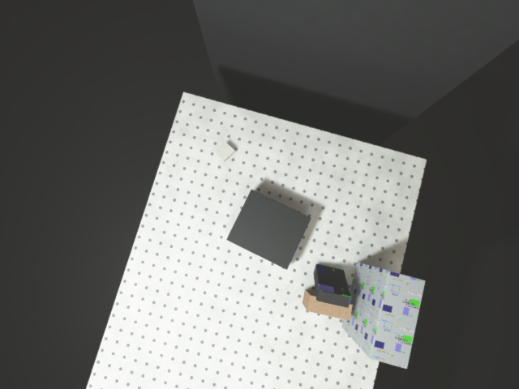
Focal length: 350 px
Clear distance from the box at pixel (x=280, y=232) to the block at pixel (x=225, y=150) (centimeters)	11.3 centimetres
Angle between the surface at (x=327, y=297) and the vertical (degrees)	66 deg
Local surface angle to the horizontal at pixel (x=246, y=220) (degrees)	0 deg
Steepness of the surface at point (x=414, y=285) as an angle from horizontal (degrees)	0 deg
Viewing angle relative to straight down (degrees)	7 deg
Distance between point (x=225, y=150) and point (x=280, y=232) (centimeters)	27.1 centimetres
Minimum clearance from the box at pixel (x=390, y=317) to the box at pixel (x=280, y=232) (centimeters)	16.7 centimetres
